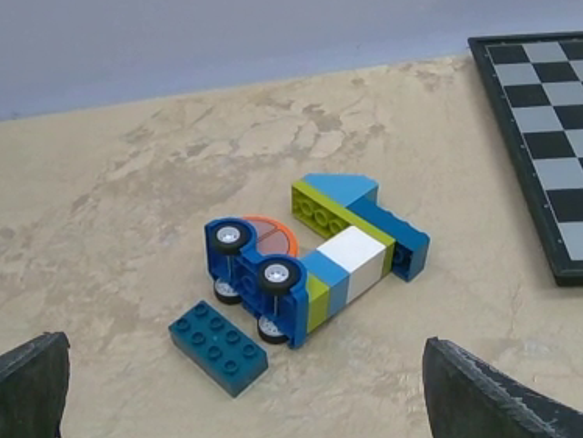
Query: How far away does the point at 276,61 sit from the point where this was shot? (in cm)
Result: 65.6 centimeters.
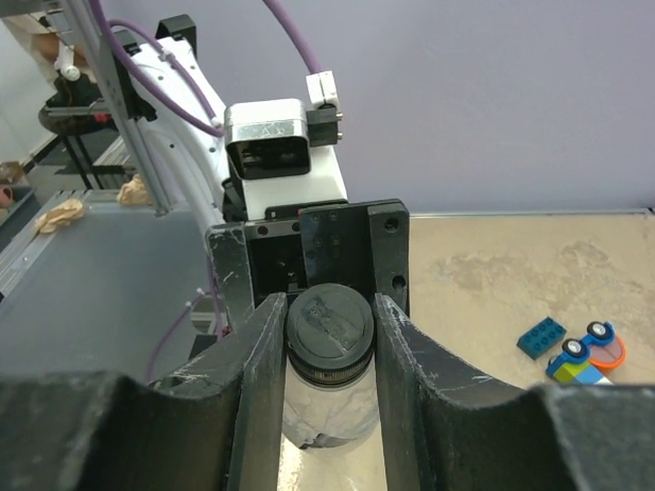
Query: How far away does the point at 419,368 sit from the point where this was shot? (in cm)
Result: 8.0 centimeters.
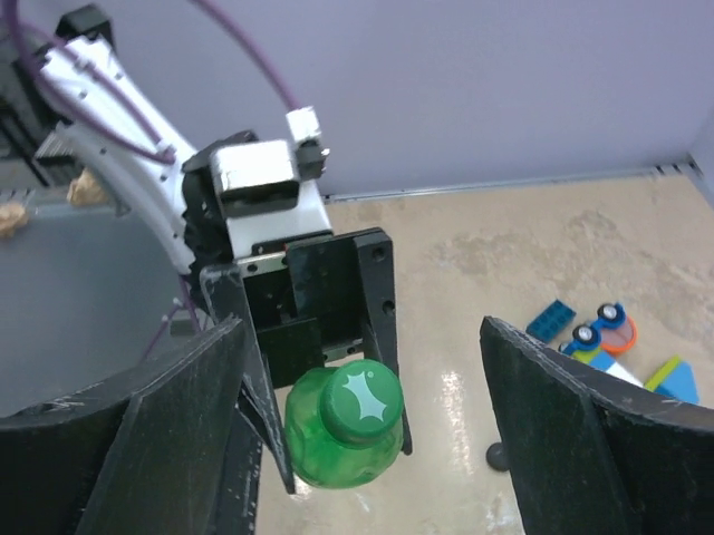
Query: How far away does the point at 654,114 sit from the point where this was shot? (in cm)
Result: 73.1 centimeters.
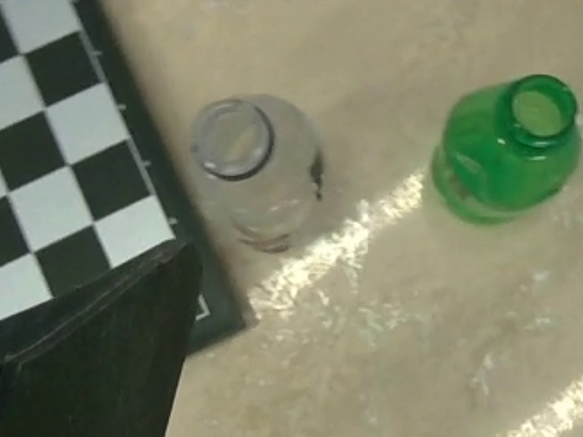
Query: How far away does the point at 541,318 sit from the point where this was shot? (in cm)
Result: 38.2 centimeters.
